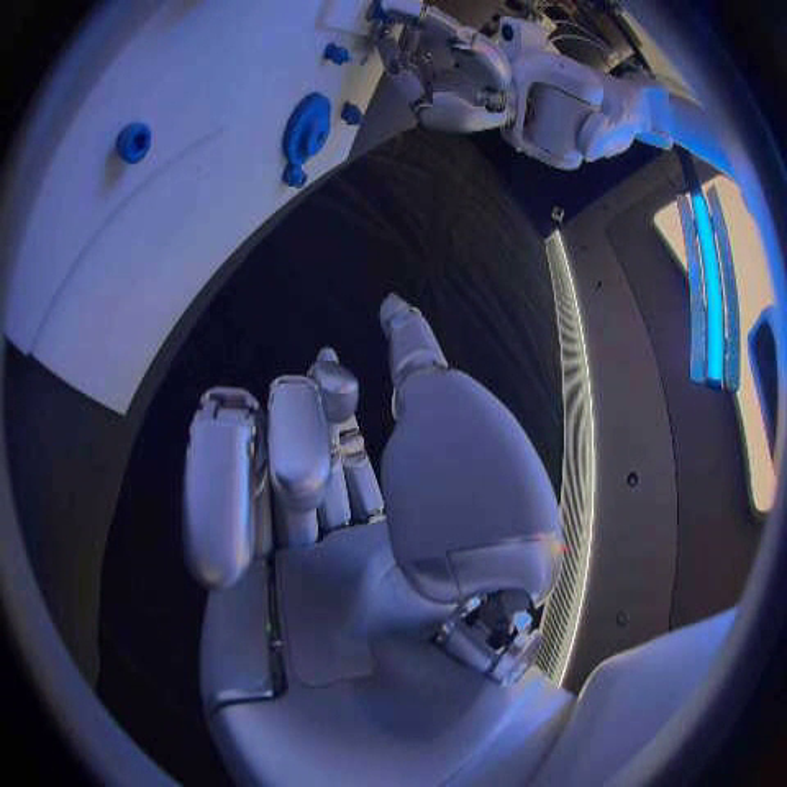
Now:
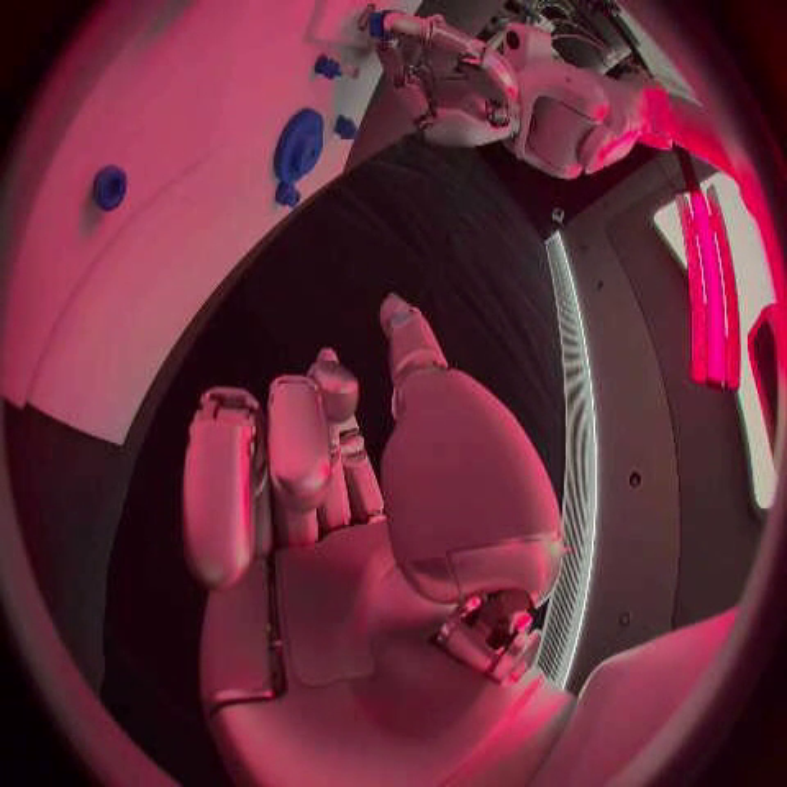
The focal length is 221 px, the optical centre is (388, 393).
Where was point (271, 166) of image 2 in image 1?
[280, 146]
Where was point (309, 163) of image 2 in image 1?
[316, 145]
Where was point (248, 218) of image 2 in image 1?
[255, 197]
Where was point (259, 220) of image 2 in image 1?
[266, 201]
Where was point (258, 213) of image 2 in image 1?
[266, 192]
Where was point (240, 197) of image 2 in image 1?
[248, 173]
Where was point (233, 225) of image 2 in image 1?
[240, 202]
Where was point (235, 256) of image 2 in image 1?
[240, 236]
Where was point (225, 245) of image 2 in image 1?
[230, 222]
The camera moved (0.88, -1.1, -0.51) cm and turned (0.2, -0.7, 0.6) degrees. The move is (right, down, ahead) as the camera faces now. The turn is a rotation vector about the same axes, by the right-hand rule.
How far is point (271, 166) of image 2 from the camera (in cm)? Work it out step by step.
Match in image 1: (280, 146)
Lens distortion: too large to triangulate
Depth ≈ 13.7 cm
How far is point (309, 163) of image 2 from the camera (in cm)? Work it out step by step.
Match in image 1: (316, 145)
Lens distortion: too large to triangulate
Depth ≈ 15.7 cm
